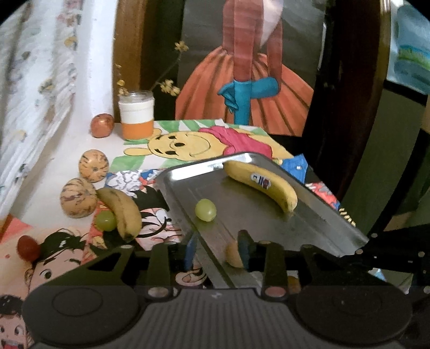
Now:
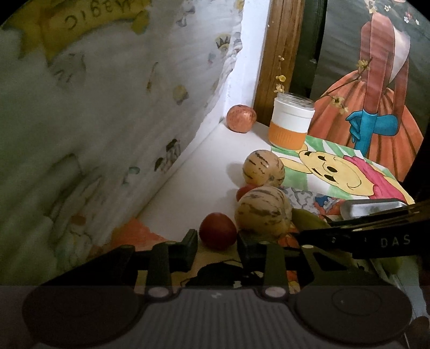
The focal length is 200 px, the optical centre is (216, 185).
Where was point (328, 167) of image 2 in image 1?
[175, 143]
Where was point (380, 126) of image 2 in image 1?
[258, 90]
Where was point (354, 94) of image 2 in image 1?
[222, 68]
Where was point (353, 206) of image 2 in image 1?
[172, 171]
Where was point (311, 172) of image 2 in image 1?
[151, 153]
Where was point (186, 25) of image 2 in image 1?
[17, 91]
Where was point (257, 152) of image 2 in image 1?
[83, 153]
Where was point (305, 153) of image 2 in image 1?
[156, 138]
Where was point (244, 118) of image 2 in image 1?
[101, 125]
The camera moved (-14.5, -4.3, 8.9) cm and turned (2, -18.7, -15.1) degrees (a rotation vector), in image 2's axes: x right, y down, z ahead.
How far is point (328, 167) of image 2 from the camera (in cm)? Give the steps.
Match in image 1: (175, 143)
Lens distortion: too large to triangulate
Depth by eye: about 35.3 cm
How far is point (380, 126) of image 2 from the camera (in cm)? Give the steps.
Match in image 1: (258, 90)
Lens distortion: too large to triangulate
Depth by eye: about 54.1 cm
